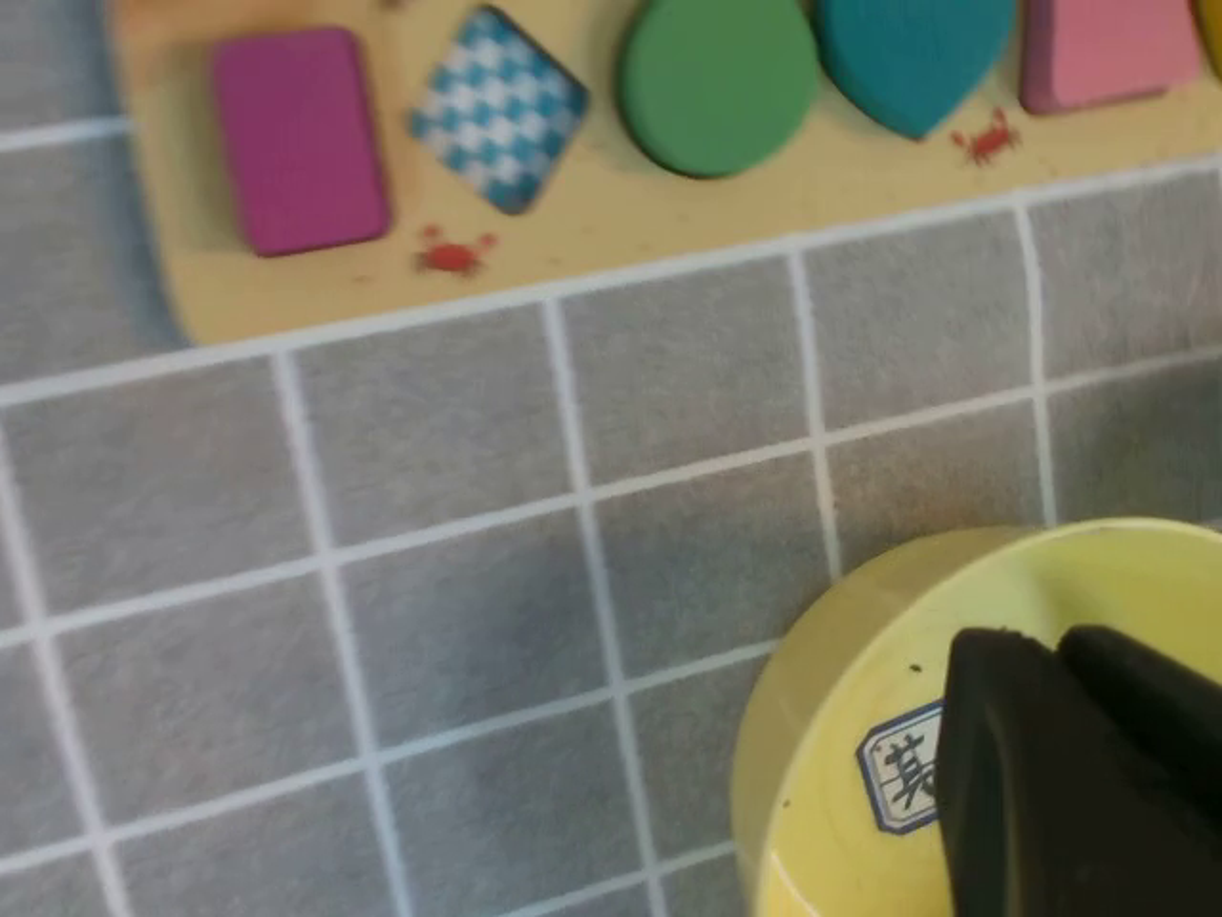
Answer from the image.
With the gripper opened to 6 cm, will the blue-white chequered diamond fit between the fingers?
Yes.
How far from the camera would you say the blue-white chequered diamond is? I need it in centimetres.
Approx. 19.6 cm.
